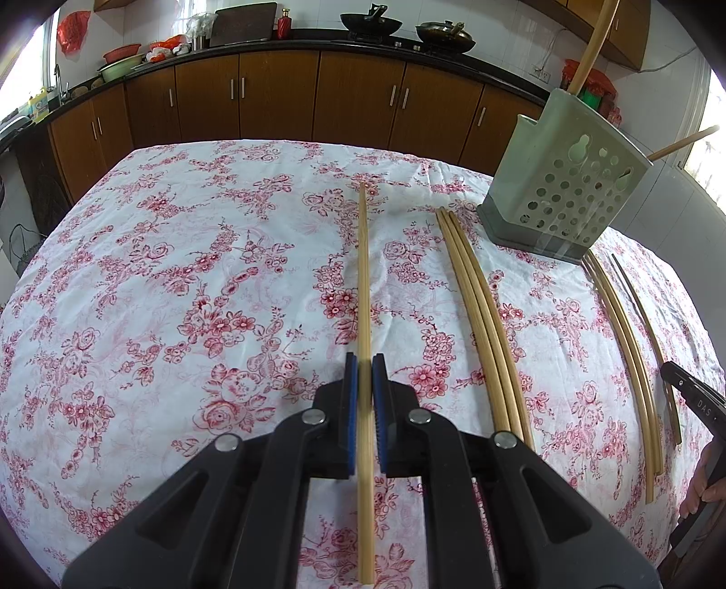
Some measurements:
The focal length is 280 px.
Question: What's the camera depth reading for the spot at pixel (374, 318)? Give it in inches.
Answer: 6.0 in.

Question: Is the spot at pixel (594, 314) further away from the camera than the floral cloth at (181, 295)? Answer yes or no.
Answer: Yes.

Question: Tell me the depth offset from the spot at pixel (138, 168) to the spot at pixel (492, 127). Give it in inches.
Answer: 34.9 in.

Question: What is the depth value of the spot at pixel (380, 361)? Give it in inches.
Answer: 4.4 in.

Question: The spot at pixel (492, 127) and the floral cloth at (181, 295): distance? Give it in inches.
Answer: 59.5 in.

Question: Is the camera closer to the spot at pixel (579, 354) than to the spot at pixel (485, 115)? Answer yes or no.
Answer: Yes.

